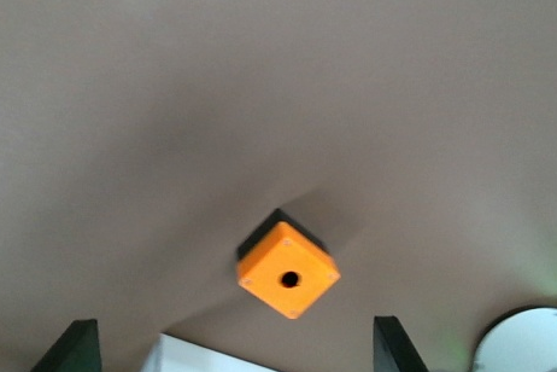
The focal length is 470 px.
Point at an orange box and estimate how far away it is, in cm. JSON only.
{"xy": [286, 268], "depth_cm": 47.0}
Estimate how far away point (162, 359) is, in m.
0.514
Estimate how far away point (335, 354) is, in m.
0.605
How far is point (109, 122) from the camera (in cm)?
45.7
